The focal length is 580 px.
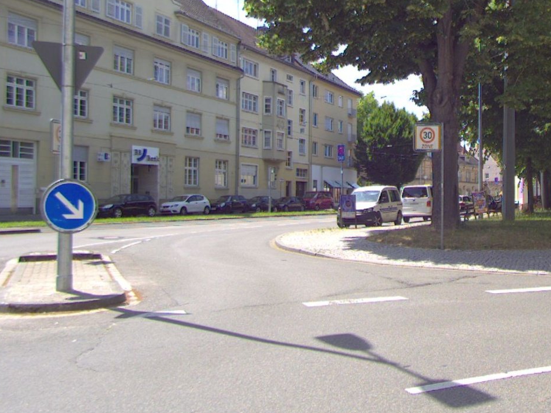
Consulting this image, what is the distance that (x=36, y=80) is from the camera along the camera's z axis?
3647cm

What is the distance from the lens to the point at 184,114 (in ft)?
155

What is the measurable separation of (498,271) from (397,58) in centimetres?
866

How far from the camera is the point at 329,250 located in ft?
44.6

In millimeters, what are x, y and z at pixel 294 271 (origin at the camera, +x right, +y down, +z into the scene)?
(361, 1093, 10181)

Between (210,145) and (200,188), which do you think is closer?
(200,188)

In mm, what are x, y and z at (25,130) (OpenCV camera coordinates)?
(-14140, -4274, 36098)

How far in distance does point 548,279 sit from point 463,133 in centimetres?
2131

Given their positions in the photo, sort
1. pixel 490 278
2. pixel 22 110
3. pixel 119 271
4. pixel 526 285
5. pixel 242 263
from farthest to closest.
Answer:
1. pixel 22 110
2. pixel 242 263
3. pixel 119 271
4. pixel 490 278
5. pixel 526 285

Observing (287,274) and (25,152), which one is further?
(25,152)

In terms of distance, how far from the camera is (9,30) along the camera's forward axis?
1380 inches

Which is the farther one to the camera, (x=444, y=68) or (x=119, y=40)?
(x=119, y=40)

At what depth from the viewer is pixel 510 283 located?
8.67 m

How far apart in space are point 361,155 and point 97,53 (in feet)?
108

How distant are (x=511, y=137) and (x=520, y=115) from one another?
3.39 ft

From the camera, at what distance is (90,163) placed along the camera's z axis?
3985 cm

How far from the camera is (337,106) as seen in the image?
7063 centimetres

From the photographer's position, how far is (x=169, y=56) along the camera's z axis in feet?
150

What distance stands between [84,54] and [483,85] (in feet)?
86.7

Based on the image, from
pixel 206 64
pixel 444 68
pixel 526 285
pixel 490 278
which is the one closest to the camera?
pixel 526 285

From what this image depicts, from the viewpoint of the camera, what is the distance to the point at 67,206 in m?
7.94

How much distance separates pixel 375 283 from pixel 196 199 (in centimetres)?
3380

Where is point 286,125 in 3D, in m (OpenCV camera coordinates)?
(1.22, -8.15, 60.76)
